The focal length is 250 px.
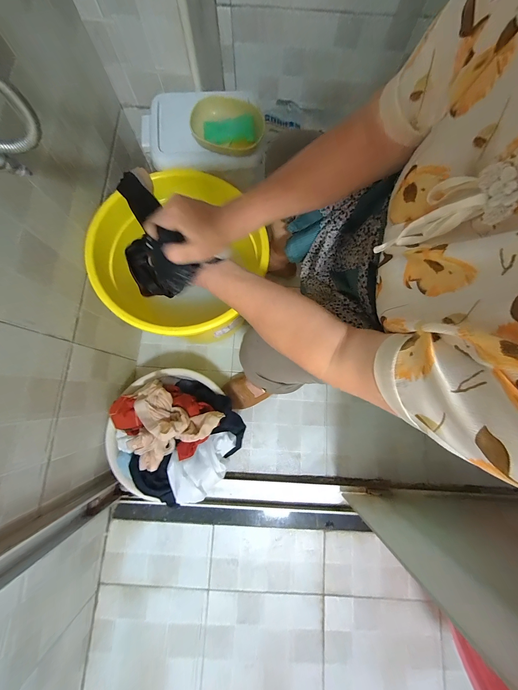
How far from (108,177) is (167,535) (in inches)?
36.02

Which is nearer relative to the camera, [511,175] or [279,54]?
[511,175]

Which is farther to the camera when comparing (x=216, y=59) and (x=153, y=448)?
(x=216, y=59)

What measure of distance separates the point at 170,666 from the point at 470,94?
116.5 centimetres

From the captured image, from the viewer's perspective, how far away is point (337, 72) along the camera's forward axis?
32.52 inches

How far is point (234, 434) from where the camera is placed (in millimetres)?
627

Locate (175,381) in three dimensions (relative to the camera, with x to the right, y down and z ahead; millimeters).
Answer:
(-230, 101, 699)

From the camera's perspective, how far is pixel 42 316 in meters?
0.444

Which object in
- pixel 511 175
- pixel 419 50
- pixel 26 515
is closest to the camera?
pixel 511 175

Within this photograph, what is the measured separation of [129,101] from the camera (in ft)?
2.046

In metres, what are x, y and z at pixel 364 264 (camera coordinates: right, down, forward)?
(0.159, -0.121, 0.384)

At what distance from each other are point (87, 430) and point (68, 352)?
0.201 m

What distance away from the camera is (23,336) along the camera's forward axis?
16.15 inches

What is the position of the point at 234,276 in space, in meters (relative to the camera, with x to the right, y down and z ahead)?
(-0.034, -0.093, 0.346)

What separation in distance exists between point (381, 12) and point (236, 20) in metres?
0.404

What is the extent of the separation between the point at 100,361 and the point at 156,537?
0.490 m

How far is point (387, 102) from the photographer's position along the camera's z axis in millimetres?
268

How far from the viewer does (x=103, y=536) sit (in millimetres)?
681

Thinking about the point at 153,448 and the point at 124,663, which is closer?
the point at 153,448

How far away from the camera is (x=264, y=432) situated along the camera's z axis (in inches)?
30.16

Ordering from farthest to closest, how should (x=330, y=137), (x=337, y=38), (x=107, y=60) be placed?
1. (x=337, y=38)
2. (x=107, y=60)
3. (x=330, y=137)

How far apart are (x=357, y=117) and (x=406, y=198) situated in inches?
4.57

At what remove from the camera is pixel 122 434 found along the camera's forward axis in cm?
64.0
